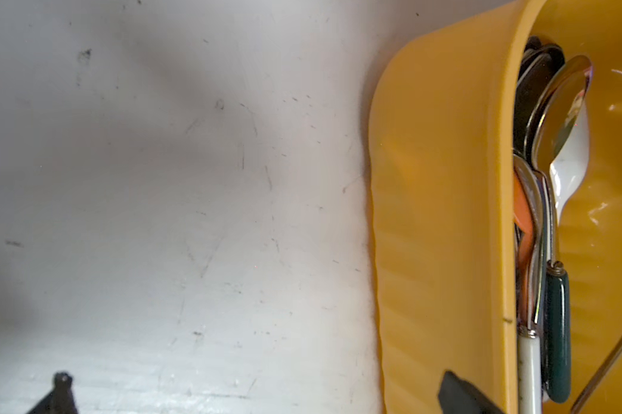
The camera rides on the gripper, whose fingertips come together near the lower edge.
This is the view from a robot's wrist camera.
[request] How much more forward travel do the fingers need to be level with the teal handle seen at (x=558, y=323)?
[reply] about 10.6 cm
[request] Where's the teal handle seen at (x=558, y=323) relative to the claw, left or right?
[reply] right
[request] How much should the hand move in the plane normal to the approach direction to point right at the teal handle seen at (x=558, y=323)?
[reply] right by 17.2 cm, then down by 8.7 cm
